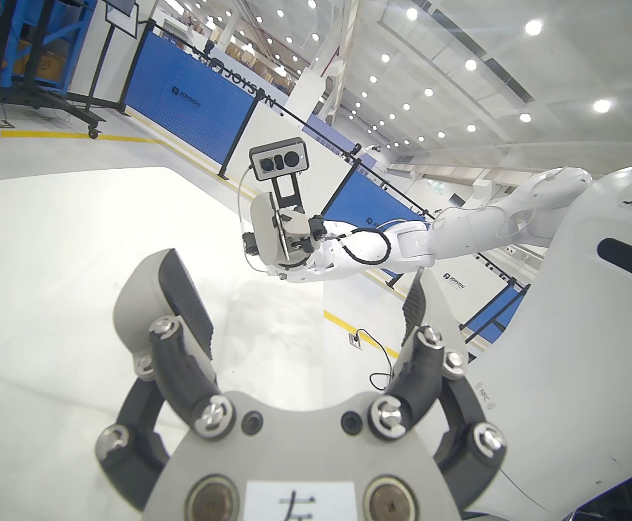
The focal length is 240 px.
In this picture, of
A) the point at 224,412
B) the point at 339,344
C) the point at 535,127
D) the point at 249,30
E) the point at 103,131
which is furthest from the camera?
the point at 249,30

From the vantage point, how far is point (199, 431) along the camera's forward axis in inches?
2.10

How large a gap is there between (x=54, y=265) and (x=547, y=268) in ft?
2.13

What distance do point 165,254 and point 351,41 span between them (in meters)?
6.90

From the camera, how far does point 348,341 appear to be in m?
2.00

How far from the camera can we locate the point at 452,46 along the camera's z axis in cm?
383.7

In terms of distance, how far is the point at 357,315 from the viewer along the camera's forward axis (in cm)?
247.6

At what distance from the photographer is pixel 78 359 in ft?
0.72

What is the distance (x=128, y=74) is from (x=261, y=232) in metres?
4.09

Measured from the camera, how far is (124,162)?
6.635 feet

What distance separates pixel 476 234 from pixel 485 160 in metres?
6.82

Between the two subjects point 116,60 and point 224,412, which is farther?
point 116,60

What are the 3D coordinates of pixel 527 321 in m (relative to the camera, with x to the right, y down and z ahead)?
(0.305, 0.083, 0.309)

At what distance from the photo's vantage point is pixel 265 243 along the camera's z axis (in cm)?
20.6

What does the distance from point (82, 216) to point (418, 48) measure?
6.22 metres

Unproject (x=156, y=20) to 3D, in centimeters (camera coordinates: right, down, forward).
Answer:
(-187.8, -300.6, 265.1)

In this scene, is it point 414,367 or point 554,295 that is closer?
point 414,367

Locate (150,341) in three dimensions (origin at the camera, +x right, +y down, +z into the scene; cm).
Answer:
(-5.1, 2.6, 7.5)

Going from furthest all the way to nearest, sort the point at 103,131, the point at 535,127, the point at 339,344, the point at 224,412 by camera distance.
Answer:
the point at 535,127
the point at 103,131
the point at 339,344
the point at 224,412

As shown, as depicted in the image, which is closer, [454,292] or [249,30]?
[454,292]

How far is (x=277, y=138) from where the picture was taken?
10.398 ft

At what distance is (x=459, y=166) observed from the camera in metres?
5.80

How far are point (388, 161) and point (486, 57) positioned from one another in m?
2.86
